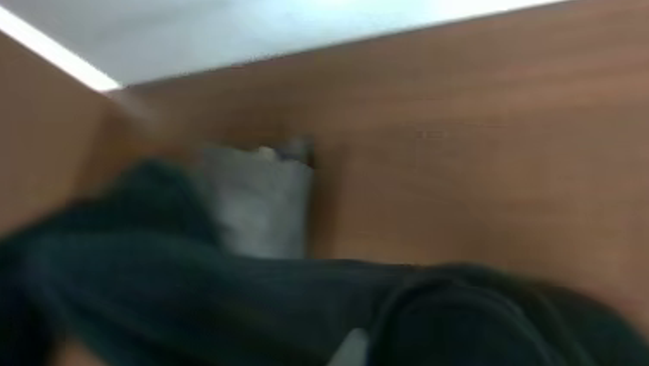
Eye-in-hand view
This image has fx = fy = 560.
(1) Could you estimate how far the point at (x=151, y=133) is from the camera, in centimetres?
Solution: The point at (x=151, y=133) sits about 97.5cm away.
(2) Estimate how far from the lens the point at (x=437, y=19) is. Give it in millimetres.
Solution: 711mm or so.
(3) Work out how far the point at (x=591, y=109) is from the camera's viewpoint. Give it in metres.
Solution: Maybe 0.544m.
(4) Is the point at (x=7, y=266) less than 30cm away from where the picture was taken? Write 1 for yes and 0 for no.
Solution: 1
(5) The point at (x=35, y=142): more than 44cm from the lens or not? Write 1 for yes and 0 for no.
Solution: 1
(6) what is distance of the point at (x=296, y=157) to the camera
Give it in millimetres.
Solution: The point at (x=296, y=157) sits about 727mm away.
